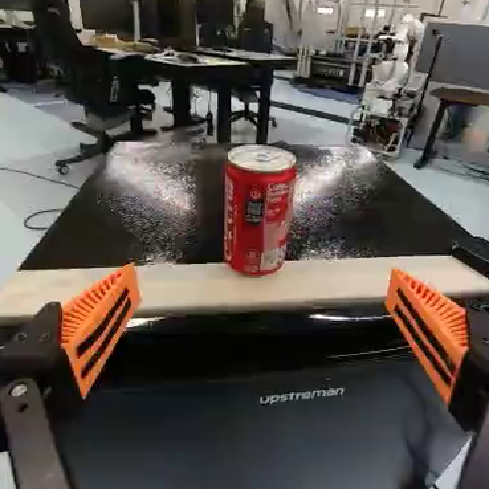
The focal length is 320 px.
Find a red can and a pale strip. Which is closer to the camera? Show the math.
Red can: at (261, 215), depth: about 25.1 cm
Pale strip: at (357, 277), depth: about 29.6 cm
Depths: 25.1 < 29.6
Closer: red can
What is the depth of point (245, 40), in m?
2.73
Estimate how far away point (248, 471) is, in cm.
31.4
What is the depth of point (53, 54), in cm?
177.9
